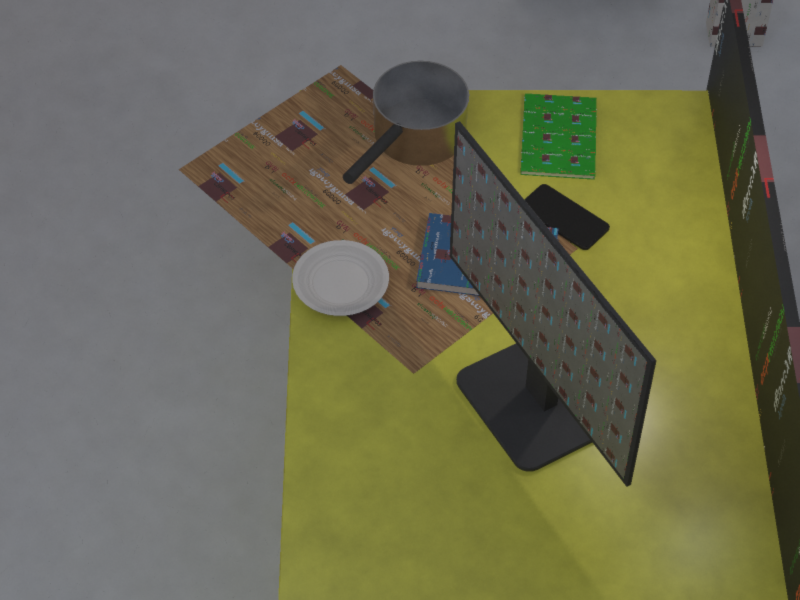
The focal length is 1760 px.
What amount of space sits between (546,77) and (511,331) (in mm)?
1523

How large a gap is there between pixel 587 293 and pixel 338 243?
669 millimetres

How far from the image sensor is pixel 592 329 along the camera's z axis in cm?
247.7

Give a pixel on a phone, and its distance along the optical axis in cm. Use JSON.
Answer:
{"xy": [567, 217], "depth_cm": 304.6}

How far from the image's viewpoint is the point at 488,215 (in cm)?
264.7

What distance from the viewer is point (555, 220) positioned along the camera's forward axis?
119.76 inches

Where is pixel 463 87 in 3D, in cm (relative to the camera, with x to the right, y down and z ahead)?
(11.3, -37.7, 313.4)

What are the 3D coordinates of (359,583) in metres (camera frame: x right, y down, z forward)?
(-0.060, 0.420, 2.616)

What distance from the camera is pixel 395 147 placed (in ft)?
10.204

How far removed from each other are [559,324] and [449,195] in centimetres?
57.6

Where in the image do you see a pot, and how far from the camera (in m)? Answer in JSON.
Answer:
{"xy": [415, 115], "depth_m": 3.200}

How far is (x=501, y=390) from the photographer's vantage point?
2.820 m

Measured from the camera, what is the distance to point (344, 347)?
2.883 meters

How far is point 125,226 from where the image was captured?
152.14 inches

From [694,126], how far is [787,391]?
2.430ft

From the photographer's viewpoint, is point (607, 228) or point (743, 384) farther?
point (607, 228)

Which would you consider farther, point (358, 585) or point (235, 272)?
point (235, 272)

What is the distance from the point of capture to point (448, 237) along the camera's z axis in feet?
9.853

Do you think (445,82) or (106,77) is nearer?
(445,82)
